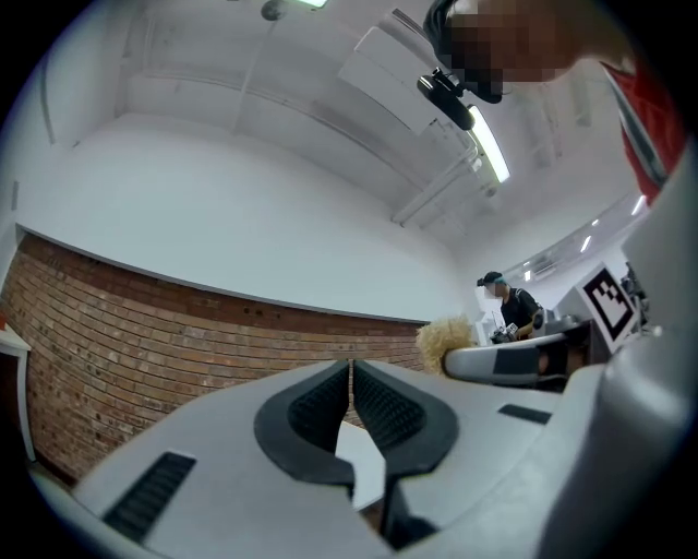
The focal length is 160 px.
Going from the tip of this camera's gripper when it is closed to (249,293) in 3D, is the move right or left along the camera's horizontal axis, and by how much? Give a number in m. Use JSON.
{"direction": "left", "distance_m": 0.555}

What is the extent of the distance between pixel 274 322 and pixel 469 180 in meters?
3.10

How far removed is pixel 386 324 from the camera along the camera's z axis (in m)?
1.51

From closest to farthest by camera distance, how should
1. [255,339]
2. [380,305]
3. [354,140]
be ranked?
[255,339] < [380,305] < [354,140]

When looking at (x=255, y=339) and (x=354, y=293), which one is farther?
(x=354, y=293)

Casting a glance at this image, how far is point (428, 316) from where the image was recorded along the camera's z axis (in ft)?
5.70

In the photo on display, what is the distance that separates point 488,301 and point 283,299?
3.53 metres

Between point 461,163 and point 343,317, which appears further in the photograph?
point 461,163

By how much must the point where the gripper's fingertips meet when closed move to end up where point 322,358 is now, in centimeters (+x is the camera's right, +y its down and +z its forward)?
(-19.1, 47.9, 92.7)

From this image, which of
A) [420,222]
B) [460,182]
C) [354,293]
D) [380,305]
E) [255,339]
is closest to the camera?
[255,339]

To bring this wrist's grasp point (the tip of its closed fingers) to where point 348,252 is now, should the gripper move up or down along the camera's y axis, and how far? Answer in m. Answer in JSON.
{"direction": "up", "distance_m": 0.285}

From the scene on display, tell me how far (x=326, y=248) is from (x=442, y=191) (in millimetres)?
1785

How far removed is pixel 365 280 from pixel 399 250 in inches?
32.02

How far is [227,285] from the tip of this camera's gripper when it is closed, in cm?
92.8

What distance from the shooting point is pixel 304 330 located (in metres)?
1.05

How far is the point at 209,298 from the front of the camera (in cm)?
78.6

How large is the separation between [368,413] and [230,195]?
55.43 inches

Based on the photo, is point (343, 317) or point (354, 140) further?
point (354, 140)

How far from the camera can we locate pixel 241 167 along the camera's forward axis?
1104mm

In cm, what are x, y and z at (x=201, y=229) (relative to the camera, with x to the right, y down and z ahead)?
(-88.7, -29.8, 76.6)

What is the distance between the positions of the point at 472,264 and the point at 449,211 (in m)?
1.23

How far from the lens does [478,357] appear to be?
0.326ft

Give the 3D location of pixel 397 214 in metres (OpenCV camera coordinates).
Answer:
(0.681, -0.925, 2.200)

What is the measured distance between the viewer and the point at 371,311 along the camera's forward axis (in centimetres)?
127.2

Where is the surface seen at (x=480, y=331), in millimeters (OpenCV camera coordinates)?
(2419, 959, 2504)

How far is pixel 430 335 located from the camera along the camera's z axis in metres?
0.14

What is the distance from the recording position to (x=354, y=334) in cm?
126.4
